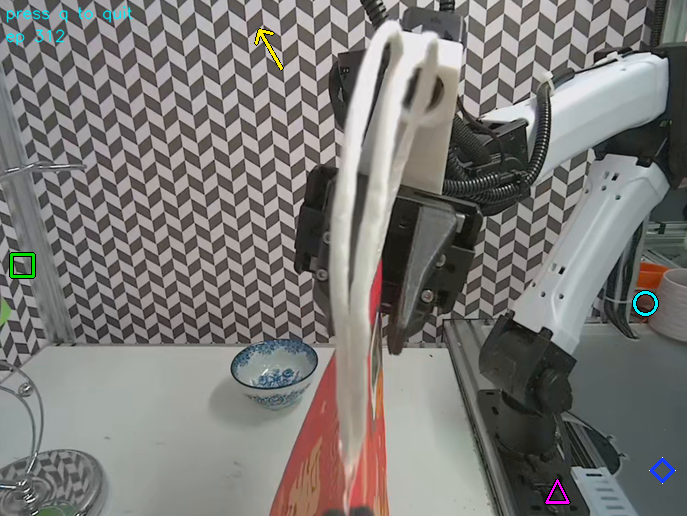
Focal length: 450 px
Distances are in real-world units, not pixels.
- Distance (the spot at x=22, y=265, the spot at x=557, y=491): 33.4 inches
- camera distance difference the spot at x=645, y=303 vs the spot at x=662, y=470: 11.4 inches
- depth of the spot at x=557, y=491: 18.4 inches
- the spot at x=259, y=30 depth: 26.6 inches
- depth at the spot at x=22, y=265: 29.8 inches
